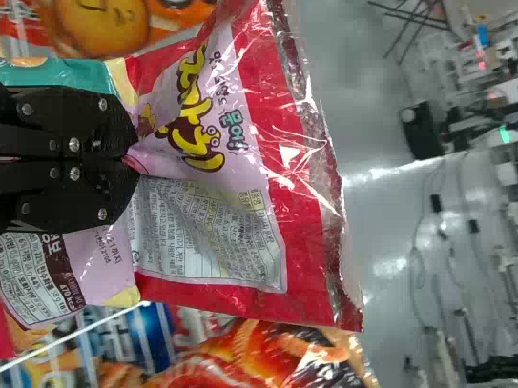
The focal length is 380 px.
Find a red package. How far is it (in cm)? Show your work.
Pixel: (238, 234)
Opposite edges: (129, 162), (325, 129)
Size in the image = sqrt((325 - 129)**2 + (162 - 129)**2) = 199 px
Real size ~ 8.7 cm
Depth = focal length * real size / size in the image = 380 * 8.7 / 199 = 16.6 cm
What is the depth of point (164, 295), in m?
0.189
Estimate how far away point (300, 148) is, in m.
0.156
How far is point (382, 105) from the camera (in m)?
3.732
